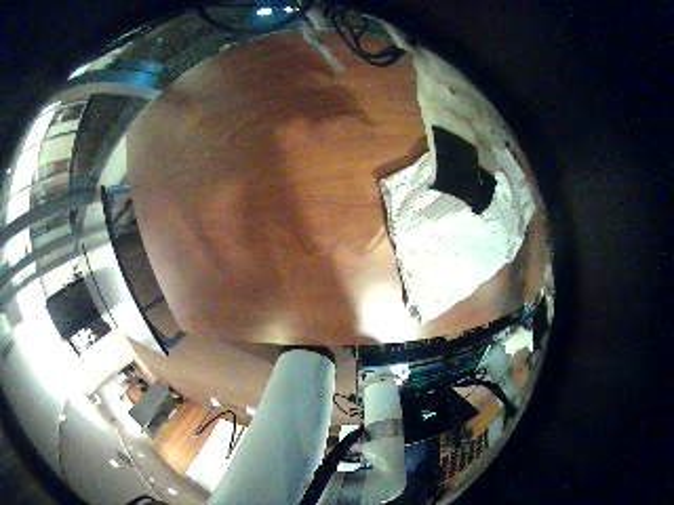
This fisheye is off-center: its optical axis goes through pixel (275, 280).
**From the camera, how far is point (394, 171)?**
0.133 metres

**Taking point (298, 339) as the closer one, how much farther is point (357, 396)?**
0.082 metres

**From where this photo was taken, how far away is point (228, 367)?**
1.808 metres

